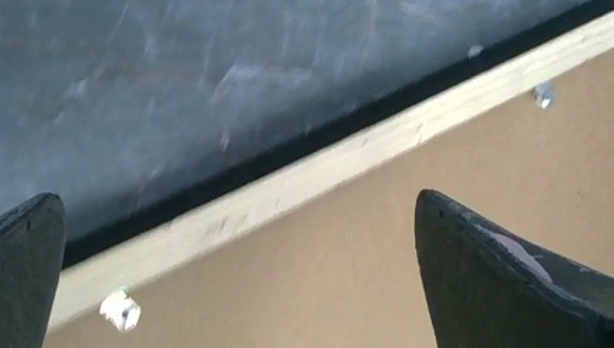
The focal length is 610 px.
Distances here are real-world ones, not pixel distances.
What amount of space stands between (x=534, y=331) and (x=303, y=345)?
0.17 meters

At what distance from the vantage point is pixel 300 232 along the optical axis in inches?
9.31

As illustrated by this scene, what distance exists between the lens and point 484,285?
11.1 centimetres

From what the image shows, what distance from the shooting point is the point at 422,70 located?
0.796 ft

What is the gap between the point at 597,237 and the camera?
0.31 metres

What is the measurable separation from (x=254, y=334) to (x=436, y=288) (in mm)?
121

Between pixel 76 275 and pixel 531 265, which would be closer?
pixel 531 265

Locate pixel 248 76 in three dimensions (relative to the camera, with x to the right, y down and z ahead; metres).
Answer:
(-0.021, -0.034, 0.210)

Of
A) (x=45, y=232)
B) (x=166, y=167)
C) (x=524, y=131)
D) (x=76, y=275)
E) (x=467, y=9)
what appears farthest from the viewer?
(x=524, y=131)

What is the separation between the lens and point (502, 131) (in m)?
0.26

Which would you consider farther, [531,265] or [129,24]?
[129,24]

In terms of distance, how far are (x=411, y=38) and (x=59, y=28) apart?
0.13m

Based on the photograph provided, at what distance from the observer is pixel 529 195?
11.01 inches

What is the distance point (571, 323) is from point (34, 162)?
0.16 metres

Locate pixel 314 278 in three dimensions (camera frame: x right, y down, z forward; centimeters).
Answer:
(0.2, 4.1, 24.6)

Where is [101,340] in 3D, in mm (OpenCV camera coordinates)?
(-73, 58, 211)

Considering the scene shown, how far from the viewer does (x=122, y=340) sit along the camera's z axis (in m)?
0.21

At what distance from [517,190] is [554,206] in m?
0.03

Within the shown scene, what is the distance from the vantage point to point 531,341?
0.310 ft

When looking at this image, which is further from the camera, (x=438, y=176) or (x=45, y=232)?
(x=438, y=176)

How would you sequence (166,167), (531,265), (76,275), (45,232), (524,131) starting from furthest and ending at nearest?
(524,131)
(166,167)
(76,275)
(45,232)
(531,265)

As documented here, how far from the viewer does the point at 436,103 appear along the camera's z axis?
22.9 centimetres

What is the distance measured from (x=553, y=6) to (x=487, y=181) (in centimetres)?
8.0
